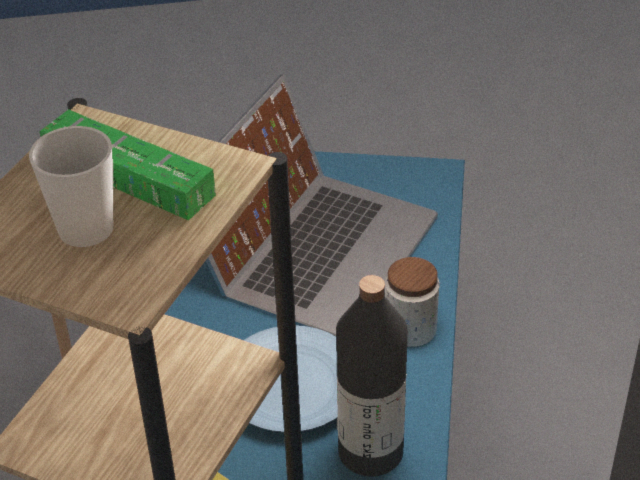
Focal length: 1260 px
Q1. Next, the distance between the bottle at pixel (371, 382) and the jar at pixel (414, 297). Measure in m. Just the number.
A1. 0.26

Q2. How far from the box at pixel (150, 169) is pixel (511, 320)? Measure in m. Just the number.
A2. 2.04

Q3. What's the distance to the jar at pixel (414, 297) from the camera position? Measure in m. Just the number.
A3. 1.77

